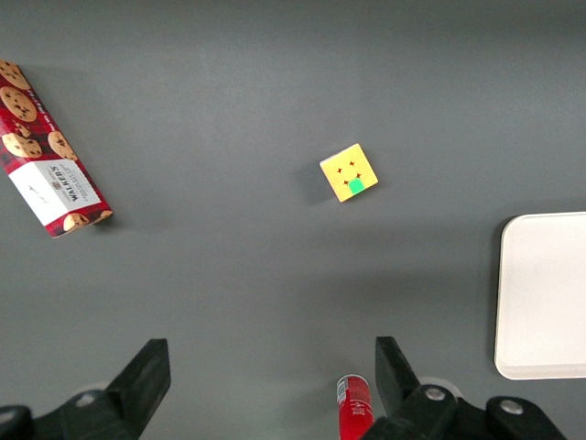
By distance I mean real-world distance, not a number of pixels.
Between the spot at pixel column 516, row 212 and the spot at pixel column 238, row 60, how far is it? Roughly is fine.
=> ~48cm
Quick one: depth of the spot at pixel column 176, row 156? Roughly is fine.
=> ~53cm
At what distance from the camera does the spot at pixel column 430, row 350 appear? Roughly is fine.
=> ~60cm
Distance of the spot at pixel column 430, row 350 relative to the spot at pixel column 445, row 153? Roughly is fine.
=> ~33cm
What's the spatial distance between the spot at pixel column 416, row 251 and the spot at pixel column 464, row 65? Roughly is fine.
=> ~28cm
